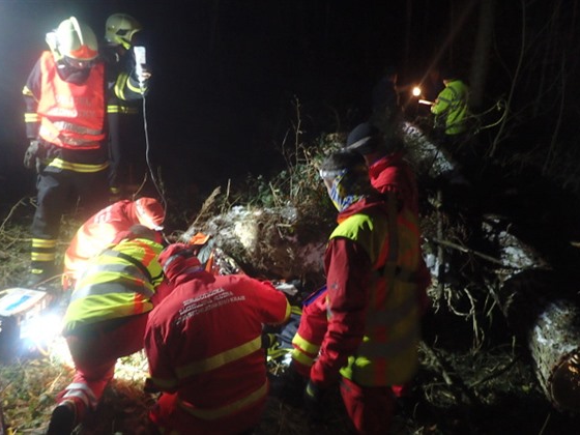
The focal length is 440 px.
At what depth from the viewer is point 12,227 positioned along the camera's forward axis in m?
5.71

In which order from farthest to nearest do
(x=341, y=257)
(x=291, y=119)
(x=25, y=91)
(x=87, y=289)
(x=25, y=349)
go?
1. (x=291, y=119)
2. (x=25, y=91)
3. (x=25, y=349)
4. (x=87, y=289)
5. (x=341, y=257)

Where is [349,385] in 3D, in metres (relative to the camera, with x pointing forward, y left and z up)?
(2.61, -0.36, -1.00)

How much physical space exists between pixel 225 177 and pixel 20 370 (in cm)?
449

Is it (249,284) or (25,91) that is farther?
(25,91)

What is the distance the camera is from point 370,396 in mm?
2576

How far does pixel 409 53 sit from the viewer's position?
11301 mm

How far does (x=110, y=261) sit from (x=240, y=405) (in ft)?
4.25

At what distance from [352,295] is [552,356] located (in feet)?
6.24

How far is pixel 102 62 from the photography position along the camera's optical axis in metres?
4.66

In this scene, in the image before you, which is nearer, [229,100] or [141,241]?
[141,241]

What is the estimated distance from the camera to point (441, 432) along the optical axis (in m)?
3.16

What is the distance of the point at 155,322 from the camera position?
2321mm

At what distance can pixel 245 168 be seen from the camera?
25.1ft

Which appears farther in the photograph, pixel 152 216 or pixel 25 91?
pixel 25 91

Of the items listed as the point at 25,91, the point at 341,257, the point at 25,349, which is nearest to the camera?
the point at 341,257

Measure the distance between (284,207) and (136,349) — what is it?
250 centimetres

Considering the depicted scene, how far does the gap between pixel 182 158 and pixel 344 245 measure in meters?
5.91

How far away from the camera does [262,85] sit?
8627 millimetres

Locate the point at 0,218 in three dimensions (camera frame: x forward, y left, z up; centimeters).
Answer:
(588, 384, -1)

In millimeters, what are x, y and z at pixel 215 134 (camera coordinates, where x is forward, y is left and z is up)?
(8047, 1352, 1525)

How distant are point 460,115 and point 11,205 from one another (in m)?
6.46

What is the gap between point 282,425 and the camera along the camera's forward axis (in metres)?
3.11
